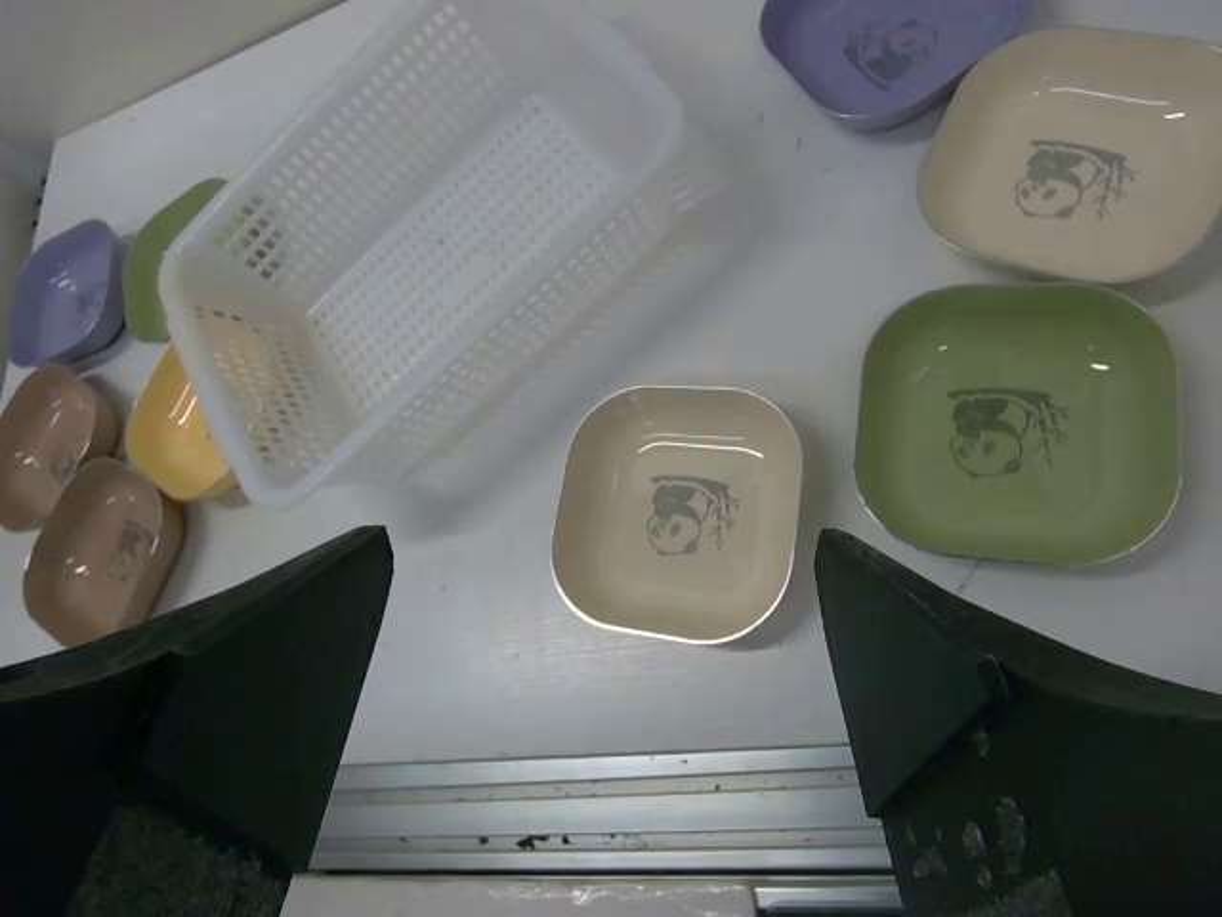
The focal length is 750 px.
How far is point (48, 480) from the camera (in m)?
0.700
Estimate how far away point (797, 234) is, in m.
0.475
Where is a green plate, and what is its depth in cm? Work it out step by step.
Pixel: (1020, 419)
Edges: (1017, 287), (1017, 560)
Size in the image = 560 - 287 = 273 px
Physical size ~ 14.2 cm
Depth = focal length * physical size / size in the image = 750 * 14.2 / 273 = 39.0 cm
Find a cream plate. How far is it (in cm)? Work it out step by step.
Pixel: (676, 520)
Edges: (662, 637), (693, 389)
Size in the image = sqrt((693 - 662)**2 + (637 - 389)**2) = 250 px
Physical size ~ 14.9 cm
Depth = focal length * physical size / size in the image = 750 * 14.9 / 250 = 44.7 cm
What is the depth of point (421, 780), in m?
0.475
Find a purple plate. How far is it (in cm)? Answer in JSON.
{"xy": [69, 285], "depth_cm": 77.0}
